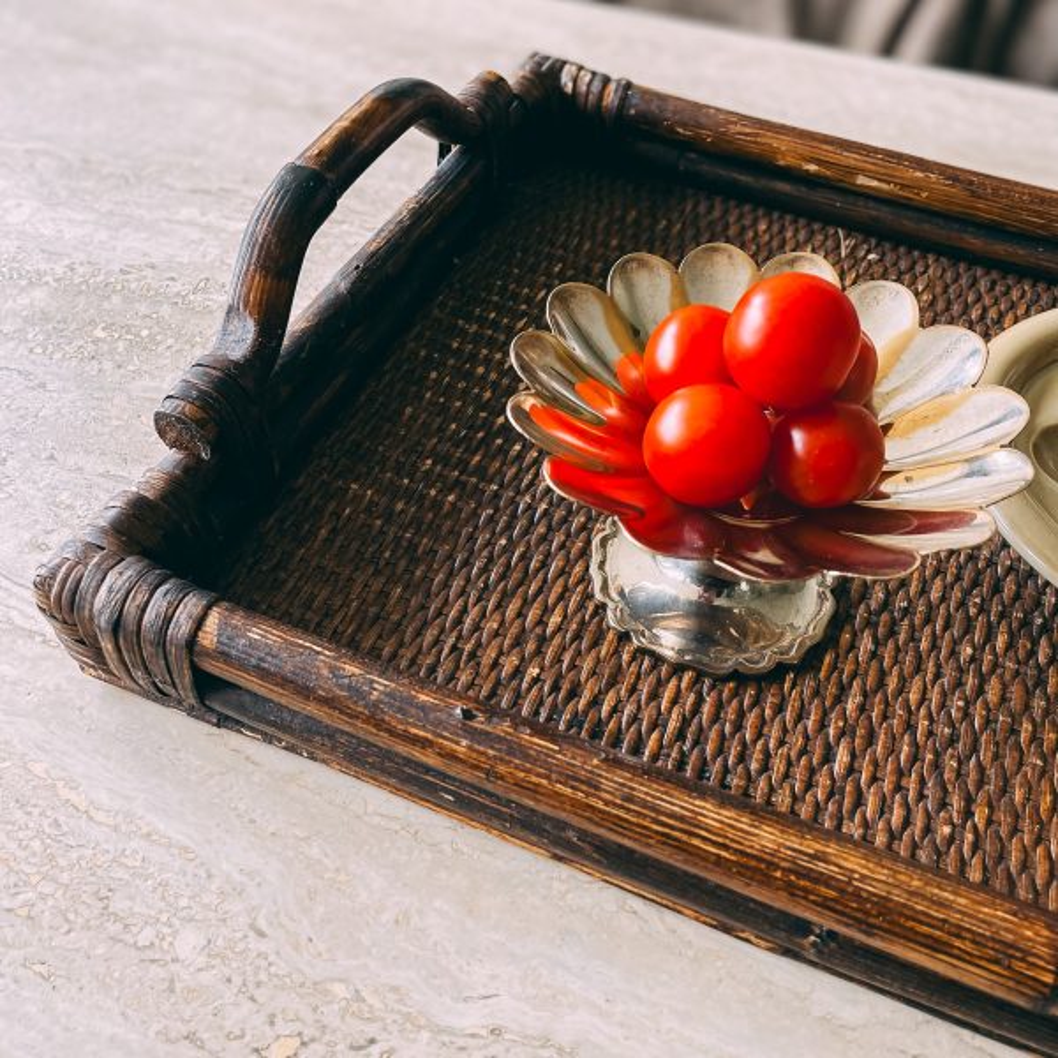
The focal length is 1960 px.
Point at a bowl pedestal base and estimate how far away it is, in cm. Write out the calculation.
Position in the image: (704, 607)
Edge pixels: (591, 577), (819, 639)
Apparent size = √((819 - 591)² + (639 - 577)²) = 236 px
Actual size ≈ 6.0 cm
Distance = focal length · actual size / apparent size = 1960 · 6.0 / 236 = 49.8 cm
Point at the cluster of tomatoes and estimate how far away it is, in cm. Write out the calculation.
Position in the image: (764, 399)
Edge pixels: (646, 427), (877, 372)
Apparent size = √((877 - 646)² + (427 - 372)²) = 237 px
Actual size ≈ 5.4 cm
Distance = focal length · actual size / apparent size = 1960 · 5.4 / 237 = 44.7 cm
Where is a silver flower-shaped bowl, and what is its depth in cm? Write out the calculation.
Position in the image: (769, 540)
Edge pixels: (515, 427), (1023, 487)
Apparent size = √((1023 - 515)² + (487 - 427)²) = 512 px
Actual size ≈ 12.6 cm
Distance = focal length · actual size / apparent size = 1960 · 12.6 / 512 = 48.2 cm
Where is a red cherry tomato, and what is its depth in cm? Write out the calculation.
Position in the image: (792, 341)
Edge pixels: (746, 392), (836, 288)
Apparent size = √((836 - 746)² + (392 - 288)²) = 138 px
Actual size ≈ 3.1 cm
Distance = focal length · actual size / apparent size = 1960 · 3.1 / 138 = 44.0 cm
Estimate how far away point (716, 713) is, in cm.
48.4
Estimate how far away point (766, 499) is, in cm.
46.1
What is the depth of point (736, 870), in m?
0.437
